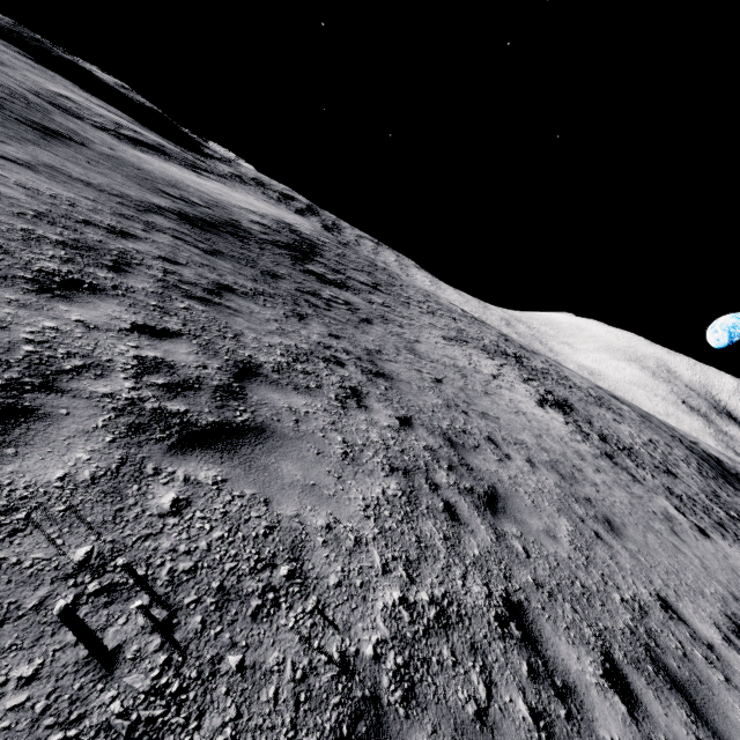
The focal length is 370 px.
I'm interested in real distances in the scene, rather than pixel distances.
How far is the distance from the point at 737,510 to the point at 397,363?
2302 centimetres

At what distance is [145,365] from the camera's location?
358cm

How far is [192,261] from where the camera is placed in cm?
872

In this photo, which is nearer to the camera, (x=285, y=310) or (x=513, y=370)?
(x=285, y=310)

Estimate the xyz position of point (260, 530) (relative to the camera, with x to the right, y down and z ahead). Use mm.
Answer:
(-749, 1098, 2537)

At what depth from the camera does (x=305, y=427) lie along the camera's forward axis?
4.32m

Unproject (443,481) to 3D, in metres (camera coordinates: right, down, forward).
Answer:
(1.02, 1.55, 5.13)

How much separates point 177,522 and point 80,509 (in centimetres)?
49

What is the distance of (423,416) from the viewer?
300 inches

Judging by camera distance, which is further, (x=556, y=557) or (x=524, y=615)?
(x=556, y=557)

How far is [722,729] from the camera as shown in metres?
3.54

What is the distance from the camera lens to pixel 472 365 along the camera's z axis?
19.2m

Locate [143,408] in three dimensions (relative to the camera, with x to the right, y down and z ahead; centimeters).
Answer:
(-183, 31, 300)

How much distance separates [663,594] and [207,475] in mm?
7163

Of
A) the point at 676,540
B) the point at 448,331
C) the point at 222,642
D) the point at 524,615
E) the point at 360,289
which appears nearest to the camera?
the point at 222,642

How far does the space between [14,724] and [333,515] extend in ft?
6.89

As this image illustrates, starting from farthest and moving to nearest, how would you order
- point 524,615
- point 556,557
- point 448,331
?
point 448,331, point 556,557, point 524,615

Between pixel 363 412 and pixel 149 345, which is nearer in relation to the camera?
pixel 149 345

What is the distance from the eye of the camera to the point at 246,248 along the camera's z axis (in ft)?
48.5

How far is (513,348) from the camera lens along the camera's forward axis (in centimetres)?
3688

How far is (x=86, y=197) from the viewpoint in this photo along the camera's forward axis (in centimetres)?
865

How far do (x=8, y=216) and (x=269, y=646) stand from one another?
20.9 feet

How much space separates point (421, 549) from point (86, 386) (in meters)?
3.11
